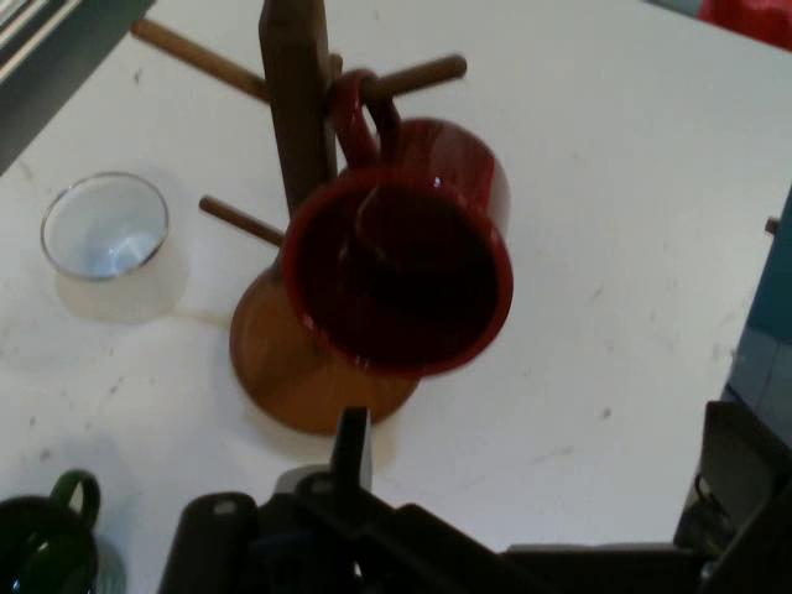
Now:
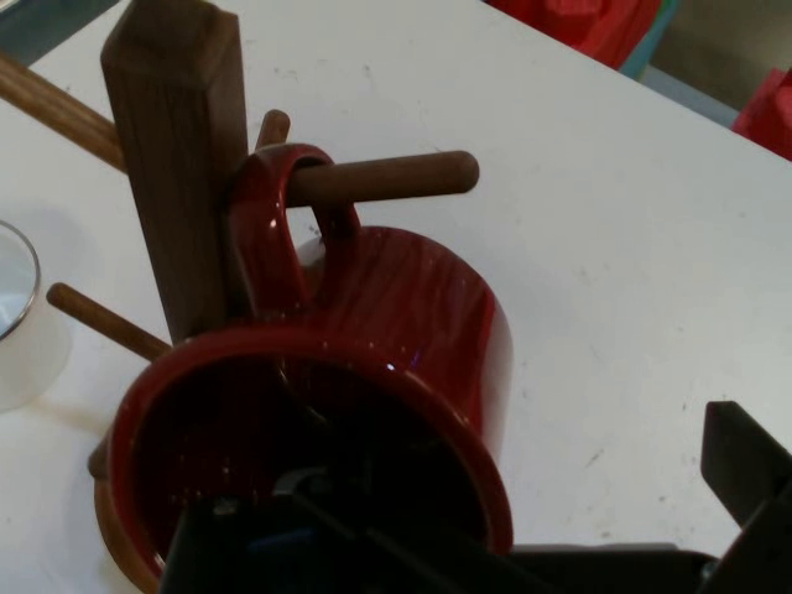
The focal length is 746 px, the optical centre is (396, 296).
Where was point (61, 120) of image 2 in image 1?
[227, 76]
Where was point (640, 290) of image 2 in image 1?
[622, 163]
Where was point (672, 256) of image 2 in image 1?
[646, 132]
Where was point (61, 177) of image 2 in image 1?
[151, 144]
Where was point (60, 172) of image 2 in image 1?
[149, 141]
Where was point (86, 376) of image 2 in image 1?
[204, 289]
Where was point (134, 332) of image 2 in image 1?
[257, 224]
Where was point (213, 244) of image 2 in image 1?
[318, 138]
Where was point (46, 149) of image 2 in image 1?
[134, 124]
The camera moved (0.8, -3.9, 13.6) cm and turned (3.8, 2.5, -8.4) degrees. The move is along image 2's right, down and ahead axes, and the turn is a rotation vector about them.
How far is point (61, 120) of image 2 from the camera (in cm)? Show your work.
Match in image 1: (227, 76)
Lens distortion: small
With the camera's turn undone = (227, 76) rotated by (-3.8, -2.5, 8.4) degrees = (226, 102)
Shift in x = 226 - 61 = 165 px
Pixels from centre = 226 - 396 = -170 px
Depth = (focal length * move right - pixels from centre * move ahead) / shift = (746 * 0.8 - (-170) * 13.6) / 165 = (596.8 - (-2312)) / 165 = 2908.8 / 165 = 17.6 cm
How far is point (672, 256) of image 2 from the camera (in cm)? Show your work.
Match in image 1: (646, 132)
Lens distortion: small
With the camera's turn undone = (646, 132) rotated by (-3.8, -2.5, 8.4) degrees = (625, 220)
Shift in x = 625 - 672 = -47 px
Pixels from centre = 625 - 396 = 229 px
Depth = (focal length * move right - pixels from centre * move ahead) / shift = (746 * 0.8 - 229 * 13.6) / (-47) = (596.8 - 3114.4) / (-47) = -2517.6 / (-47) = 53.6 cm
